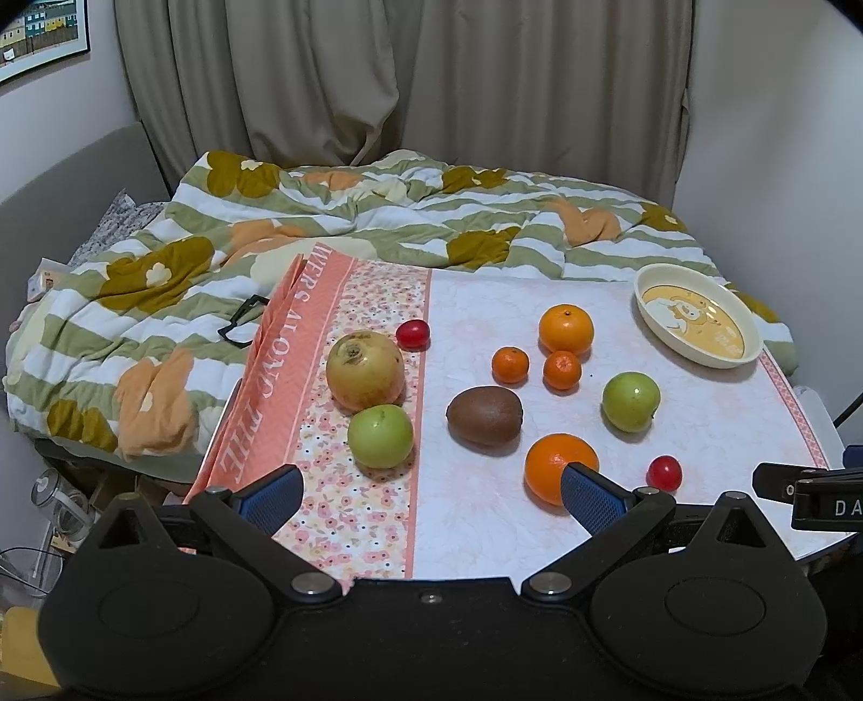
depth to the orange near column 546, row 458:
28.7 cm
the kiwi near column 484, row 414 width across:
6.3 cm
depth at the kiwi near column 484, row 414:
32.3 cm
